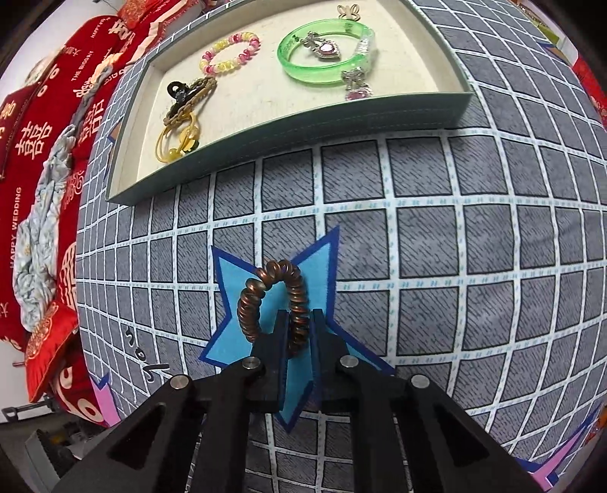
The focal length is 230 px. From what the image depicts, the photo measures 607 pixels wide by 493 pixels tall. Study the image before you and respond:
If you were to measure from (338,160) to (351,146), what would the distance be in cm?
1.3

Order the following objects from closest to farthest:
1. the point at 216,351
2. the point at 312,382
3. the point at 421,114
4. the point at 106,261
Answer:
1. the point at 421,114
2. the point at 312,382
3. the point at 216,351
4. the point at 106,261

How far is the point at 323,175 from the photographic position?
0.417 feet

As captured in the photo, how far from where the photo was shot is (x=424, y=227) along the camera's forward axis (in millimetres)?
108

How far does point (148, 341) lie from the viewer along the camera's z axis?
18.4 cm

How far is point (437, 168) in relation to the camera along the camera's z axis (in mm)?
105

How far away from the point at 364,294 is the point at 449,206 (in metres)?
0.067

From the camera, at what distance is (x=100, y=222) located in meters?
0.232

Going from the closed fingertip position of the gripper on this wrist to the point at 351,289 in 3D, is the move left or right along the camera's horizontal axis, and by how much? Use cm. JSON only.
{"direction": "right", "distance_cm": 2.8}

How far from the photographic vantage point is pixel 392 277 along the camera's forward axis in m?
0.114

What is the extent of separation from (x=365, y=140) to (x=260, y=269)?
0.094 m

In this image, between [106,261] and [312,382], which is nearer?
[312,382]

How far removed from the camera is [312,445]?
125mm

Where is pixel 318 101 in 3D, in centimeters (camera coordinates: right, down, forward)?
(1.4, -10.2, 12.6)

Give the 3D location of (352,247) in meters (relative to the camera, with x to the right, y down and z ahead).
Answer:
(0.029, -0.006, 0.122)

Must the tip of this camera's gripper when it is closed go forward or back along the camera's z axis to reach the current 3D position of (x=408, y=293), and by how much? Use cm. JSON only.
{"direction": "back", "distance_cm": 1.8}

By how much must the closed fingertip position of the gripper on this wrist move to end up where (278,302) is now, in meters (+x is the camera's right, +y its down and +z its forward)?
(-0.012, -0.011, 0.007)

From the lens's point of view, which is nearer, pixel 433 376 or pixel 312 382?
pixel 433 376

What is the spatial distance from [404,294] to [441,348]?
0.127 feet

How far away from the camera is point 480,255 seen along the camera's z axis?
9.6cm

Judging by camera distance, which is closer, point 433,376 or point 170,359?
point 433,376

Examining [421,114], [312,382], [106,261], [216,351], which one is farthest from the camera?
[106,261]

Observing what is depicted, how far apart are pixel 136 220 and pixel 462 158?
0.895 feet

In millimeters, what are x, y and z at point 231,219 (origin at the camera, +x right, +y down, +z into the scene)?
(-43, -26, 148)

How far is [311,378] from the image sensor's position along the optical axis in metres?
0.128

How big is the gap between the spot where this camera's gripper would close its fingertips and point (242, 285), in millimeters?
43

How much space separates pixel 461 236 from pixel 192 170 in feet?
0.570
